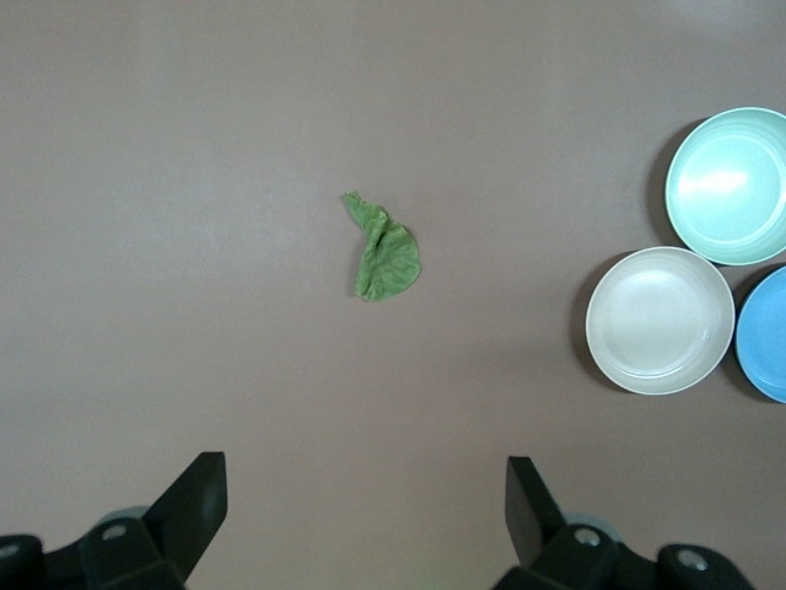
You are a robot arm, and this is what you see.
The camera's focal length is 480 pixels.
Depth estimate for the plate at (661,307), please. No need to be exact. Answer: Roughly 64 cm.
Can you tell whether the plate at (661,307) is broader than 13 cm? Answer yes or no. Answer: Yes.
